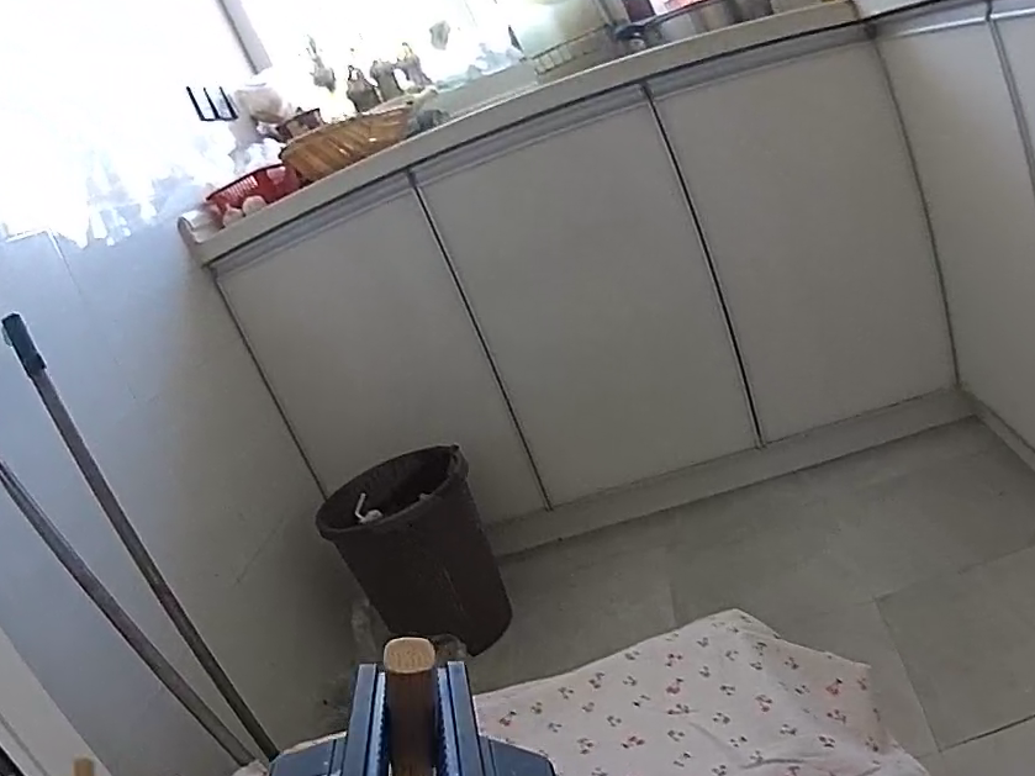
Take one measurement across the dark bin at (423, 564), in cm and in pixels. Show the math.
True size ≈ 21.4 cm
Edges: (356, 580), (486, 540)
Apparent size = √((486 - 356)² + (580 - 540)²) = 136 px
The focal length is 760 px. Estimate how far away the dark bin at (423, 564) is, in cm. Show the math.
Depth = focal length × true size / apparent size = 760 × 21.4 / 136 = 119.6 cm
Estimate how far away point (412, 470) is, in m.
1.323
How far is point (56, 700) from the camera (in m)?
0.736
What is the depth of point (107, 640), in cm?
83.9
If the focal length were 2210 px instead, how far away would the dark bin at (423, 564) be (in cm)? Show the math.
Depth = focal length × true size / apparent size = 2210 × 21.4 / 136 = 347.8 cm
